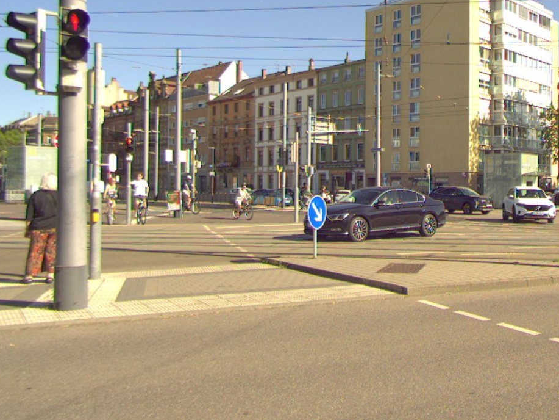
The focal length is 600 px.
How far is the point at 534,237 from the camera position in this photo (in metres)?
15.4

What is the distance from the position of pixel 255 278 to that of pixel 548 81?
231 feet

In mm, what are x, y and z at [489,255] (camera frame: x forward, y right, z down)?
(11399, 4125, 886)

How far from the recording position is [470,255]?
1056 cm

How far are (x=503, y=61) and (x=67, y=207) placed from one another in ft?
210

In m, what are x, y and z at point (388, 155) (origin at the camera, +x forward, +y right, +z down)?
(69.93, 12.87, -6.19)

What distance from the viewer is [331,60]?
252ft

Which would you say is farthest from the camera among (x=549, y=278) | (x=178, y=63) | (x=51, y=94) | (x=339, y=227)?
(x=178, y=63)

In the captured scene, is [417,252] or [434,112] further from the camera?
[434,112]

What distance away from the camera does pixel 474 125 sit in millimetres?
61889

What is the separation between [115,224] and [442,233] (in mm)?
10808

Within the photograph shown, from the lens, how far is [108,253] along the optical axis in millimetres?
12989

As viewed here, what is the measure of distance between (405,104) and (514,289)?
6220 cm

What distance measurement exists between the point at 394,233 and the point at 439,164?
49.0 m

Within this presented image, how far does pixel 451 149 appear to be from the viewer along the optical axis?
6251 cm

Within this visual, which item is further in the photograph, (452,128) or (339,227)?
(452,128)

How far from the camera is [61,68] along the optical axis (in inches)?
275

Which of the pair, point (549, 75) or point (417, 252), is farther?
point (549, 75)

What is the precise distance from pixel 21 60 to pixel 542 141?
5961 cm

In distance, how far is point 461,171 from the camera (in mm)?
61366

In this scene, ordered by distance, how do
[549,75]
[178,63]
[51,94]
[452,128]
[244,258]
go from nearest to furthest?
[51,94], [244,258], [178,63], [452,128], [549,75]

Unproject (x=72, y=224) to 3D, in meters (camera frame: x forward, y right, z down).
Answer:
(7.22, -2.23, 0.15)

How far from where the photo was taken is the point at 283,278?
8952mm
